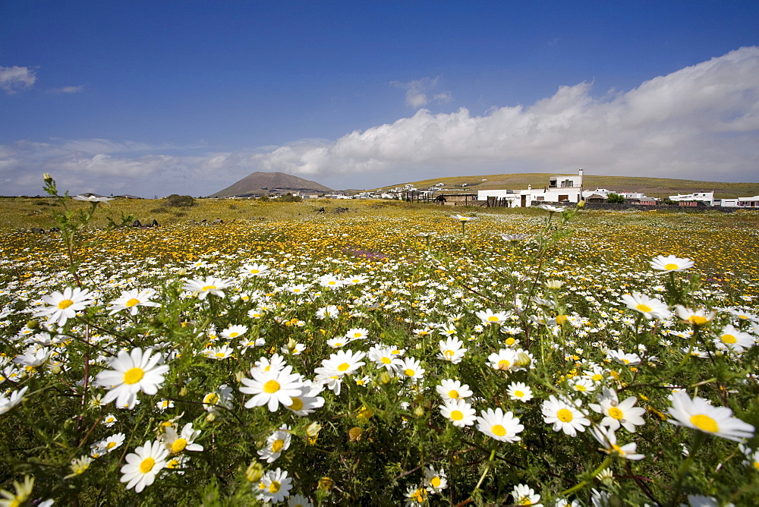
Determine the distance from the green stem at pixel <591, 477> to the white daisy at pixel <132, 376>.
30.4cm
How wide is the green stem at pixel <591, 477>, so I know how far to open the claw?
0.2cm
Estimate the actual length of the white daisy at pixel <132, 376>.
4.7cm
